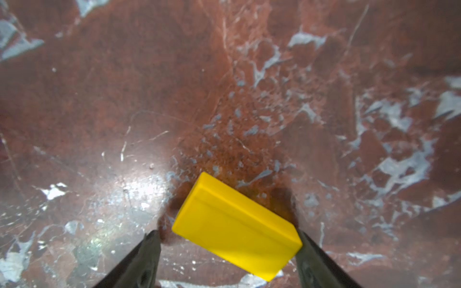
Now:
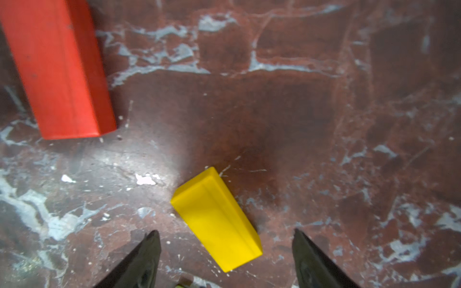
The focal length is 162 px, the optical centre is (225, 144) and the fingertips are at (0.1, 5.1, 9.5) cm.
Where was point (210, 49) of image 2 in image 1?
[29, 12]
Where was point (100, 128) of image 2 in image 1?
out of view
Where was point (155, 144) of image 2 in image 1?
[40, 150]
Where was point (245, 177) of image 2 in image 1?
[150, 150]
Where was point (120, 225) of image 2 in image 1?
[59, 249]
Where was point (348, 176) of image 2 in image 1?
[273, 97]
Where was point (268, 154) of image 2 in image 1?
[159, 110]
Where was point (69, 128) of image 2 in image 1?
out of view
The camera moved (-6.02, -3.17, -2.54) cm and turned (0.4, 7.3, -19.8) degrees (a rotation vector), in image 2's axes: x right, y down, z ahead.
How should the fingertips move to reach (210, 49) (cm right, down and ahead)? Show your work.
Same point in image 1: (29, 12)
Lens distortion: small
With the camera's turn undone = (29, 12) rotated by (-0.4, -7.3, 19.8) degrees = (42, -79)
Shift in x = 42 − 210 = -168 px
Pixels from centre = 42 − 225 = -183 px
Depth = (focal length × move right − pixels from centre × move ahead) ÷ shift = (162 × (-6.02) − (-183) × (-2.54)) ÷ (-168) = (-975.24 − 464.82) ÷ (-168) = -1440.06 ÷ (-168) = 8.6 cm
Right of the camera ≈ -0.8 cm
Down from the camera ≈ -4.7 cm
From the fingertips = (right, down, depth) − fingertips = (-0.8, -4.7, 8.6) − (0.1, 5.1, 9.5) = (-0.9, -9.8, -0.9) cm
Between the fingers? no
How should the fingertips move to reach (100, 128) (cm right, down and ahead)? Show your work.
Same point in image 1: out of view, so can't triangulate
Depth ≈ 8.2 cm
Right of the camera = (x − centre x) × depth ÷ focal length = (100 − 225) × 8.2 ÷ 162 = -6.3 cm
Down from the camera = (y − centre y) × depth ÷ focal length = (128 − 144) × 8.2 ÷ 162 = -0.8 cm
From the fingertips = (right, down, depth) − fingertips = (-6.3, -0.8, 8.2) − (0.1, 5.1, 9.5) = (-6.4, -5.9, -1.3) cm
Between the fingers? no
